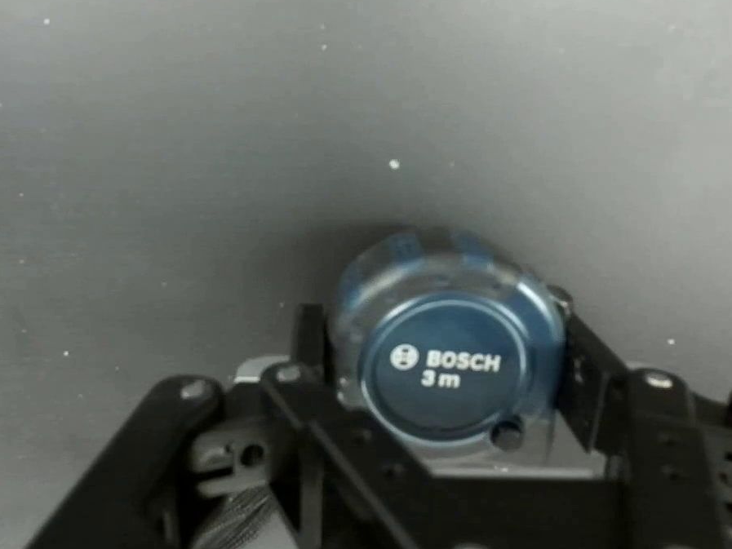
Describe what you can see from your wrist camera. A black mechanical gripper reaches in from the bottom of the view, with a rounded blue and grey object between its fingers. Behind it is a plain grey surface dotted with a few small white specks.
Estimate depth: the point at x=215, y=262. Use metres. around 0.172 meters
Guess how far the point at x=479, y=44 is from the lens. Use metres. around 0.161 meters
Figure out whether the point at x=711, y=512 or the measuring tape @ x=446, y=368 is nearer the camera. the point at x=711, y=512
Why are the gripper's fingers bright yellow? They aren't yellow; they're black.
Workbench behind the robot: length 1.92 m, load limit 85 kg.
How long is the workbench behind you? The workbench behind me is 1.92 m long.
How far from the camera would you say the point at x=240, y=540 is in metres? around 0.193 meters
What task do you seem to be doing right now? Gripping a tape measure.
